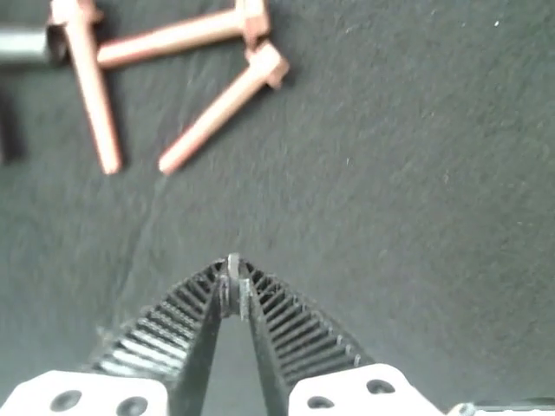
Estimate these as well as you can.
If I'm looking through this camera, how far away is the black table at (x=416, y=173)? roughly 17.9 cm
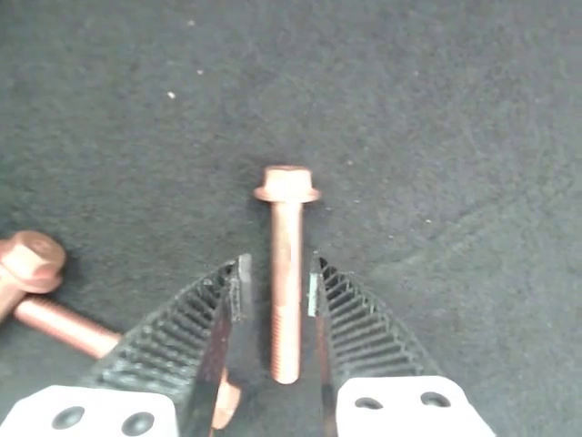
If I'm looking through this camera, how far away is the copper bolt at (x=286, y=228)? roughly 14.1 cm
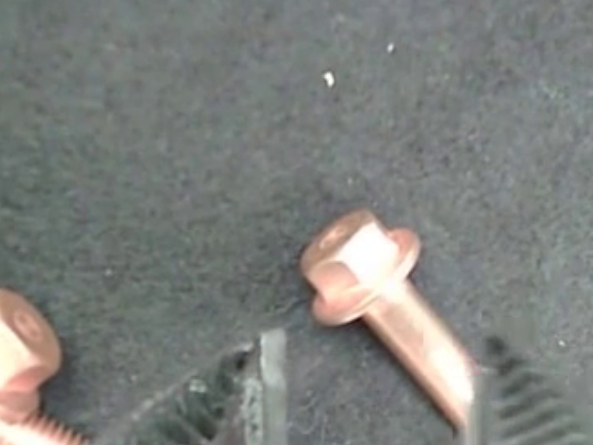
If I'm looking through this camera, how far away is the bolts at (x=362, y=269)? roughly 13.8 cm
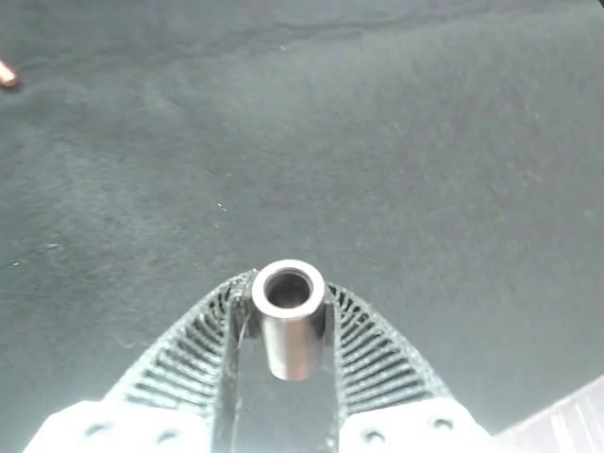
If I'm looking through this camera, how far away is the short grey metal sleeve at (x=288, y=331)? roughly 11.6 cm
